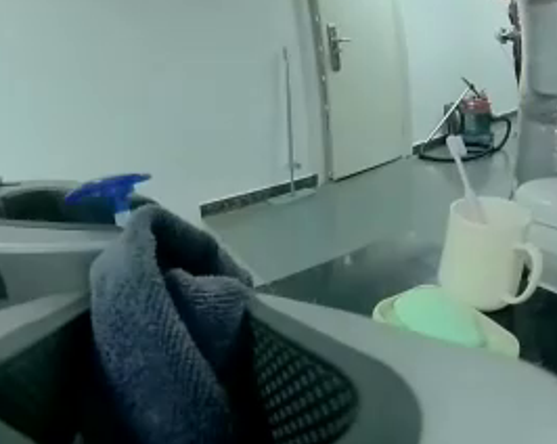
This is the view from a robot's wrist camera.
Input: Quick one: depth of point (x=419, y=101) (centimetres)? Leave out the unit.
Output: 273.6
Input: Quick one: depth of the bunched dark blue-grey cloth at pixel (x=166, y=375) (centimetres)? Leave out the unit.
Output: 6.9
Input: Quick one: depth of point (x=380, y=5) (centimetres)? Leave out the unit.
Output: 222.0
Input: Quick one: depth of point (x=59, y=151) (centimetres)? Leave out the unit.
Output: 142.8
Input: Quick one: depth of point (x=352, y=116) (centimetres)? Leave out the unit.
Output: 236.4
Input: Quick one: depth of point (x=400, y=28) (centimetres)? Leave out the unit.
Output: 240.0
